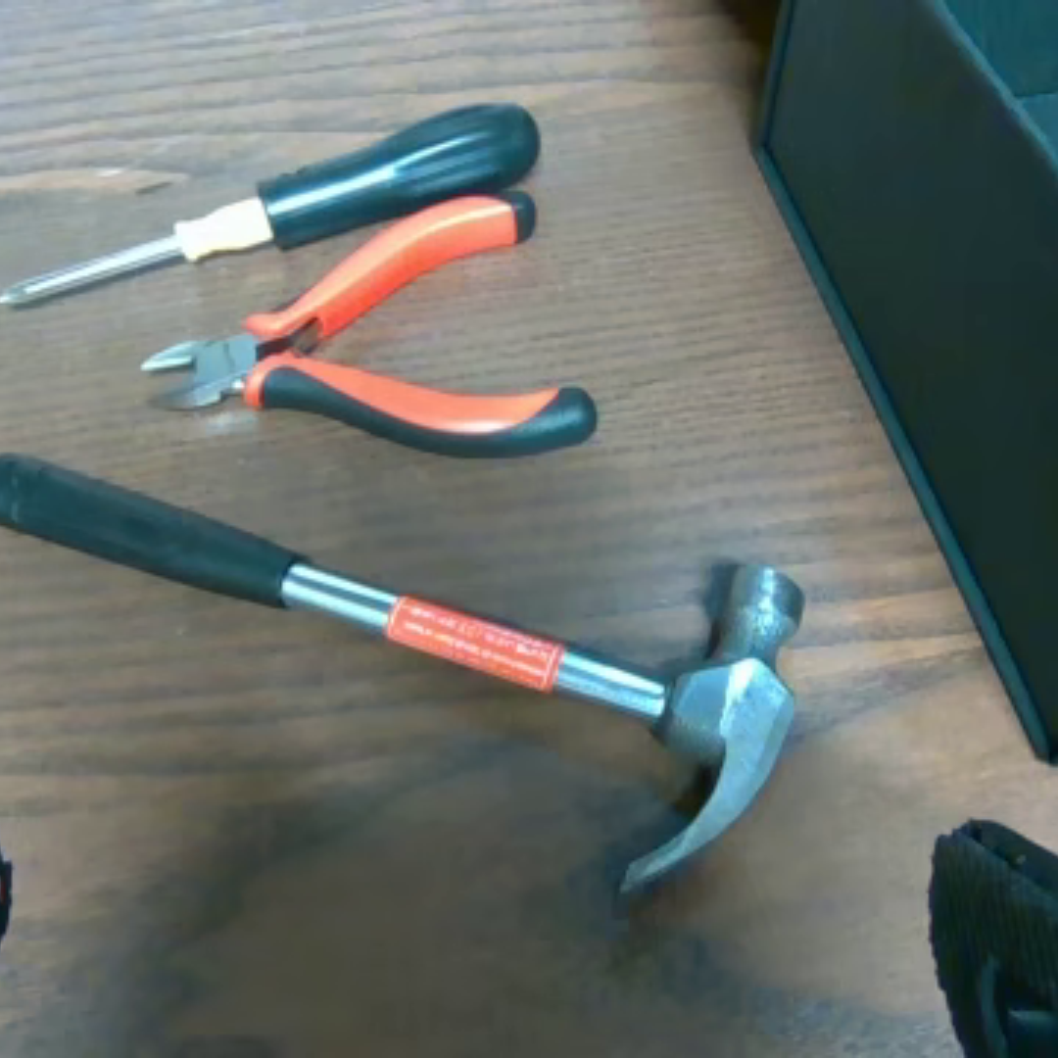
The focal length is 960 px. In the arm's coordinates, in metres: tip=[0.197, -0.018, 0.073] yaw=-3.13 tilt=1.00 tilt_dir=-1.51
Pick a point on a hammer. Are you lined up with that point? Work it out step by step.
Hammer: at (715, 709)
Where the gripper would land if it went straight down: (502, 966)
Error right in the picture ~ 0.039 m
Error up in the picture ~ 0.042 m
Picture right, in the arm's axes = (cos(yaw), sin(yaw)) = (cos(-3.13), sin(-3.13)) = (-1.000, -0.012)
Picture up, in the arm's axes = (-sin(yaw), cos(yaw)) = (0.012, -1.000)
Move = error right * picture right + error up * picture up = 0.039 * (-1.000, -0.012) + 0.042 * (0.012, -1.000) = (-0.038, -0.042) m
Target = tip + move = (0.197, -0.018) + (-0.038, -0.042) = (0.159, -0.060) m
Distance to move = sqrt((-0.038)**2 + (-0.042)**2) = 0.057 m
Lined up (within 0.02 m)? 0.057 >= 0.02, so no
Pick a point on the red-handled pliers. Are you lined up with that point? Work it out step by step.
Red-handled pliers: at (260, 365)
Where the gripper would land if it went straight down: (502, 966)
Error right in the picture ~ -0.056 m
Error up in the picture ~ 0.130 m
Picture right, in the arm's axes = (cos(yaw), sin(yaw)) = (cos(-3.13), sin(-3.13)) = (-1.000, -0.012)
Picture up, in the arm's axes = (-sin(yaw), cos(yaw)) = (0.012, -1.000)
Move = error right * picture right + error up * picture up = -0.056 * (-1.000, -0.012) + 0.130 * (0.012, -1.000) = (0.058, -0.129) m
Target = tip + move = (0.197, -0.018) + (0.058, -0.129) = (0.255, -0.147) m
Distance to move = sqrt(0.058**2 + (-0.129)**2) = 0.141 m
Lined up (within 0.02 m)? 0.141 >= 0.02, so no
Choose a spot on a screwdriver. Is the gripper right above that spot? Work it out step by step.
Screwdriver: at (468, 148)
Where the gripper would land if it went straight down: (502, 966)
Error right in the picture ~ -0.007 m
Error up in the picture ~ 0.195 m
Picture right, in the arm's axes = (cos(yaw), sin(yaw)) = (cos(-3.13), sin(-3.13)) = (-1.000, -0.012)
Picture up, in the arm's axes = (-sin(yaw), cos(yaw)) = (0.012, -1.000)
Move = error right * picture right + error up * picture up = -0.007 * (-1.000, -0.012) + 0.195 * (0.012, -1.000) = (0.009, -0.195) m
Target = tip + move = (0.197, -0.018) + (0.009, -0.195) = (0.206, -0.213) m
Distance to move = sqrt(0.009**2 + (-0.195)**2) = 0.195 m
Lined up (within 0.02 m)? 0.195 >= 0.02, so no
